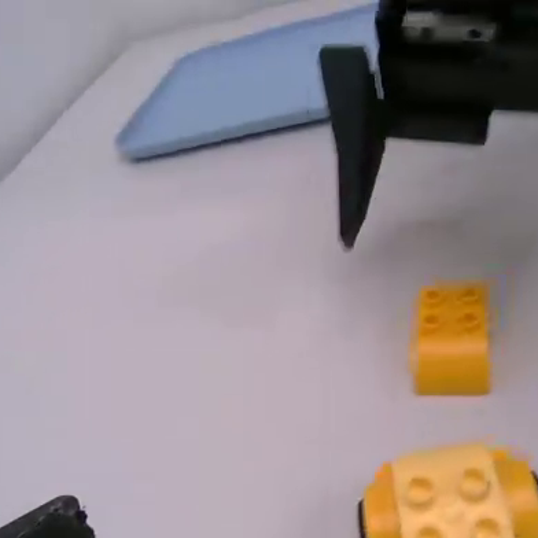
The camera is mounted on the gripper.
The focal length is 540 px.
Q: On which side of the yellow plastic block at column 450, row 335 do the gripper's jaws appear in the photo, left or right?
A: left
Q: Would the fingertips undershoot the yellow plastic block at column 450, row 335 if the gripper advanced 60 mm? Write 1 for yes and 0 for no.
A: 1
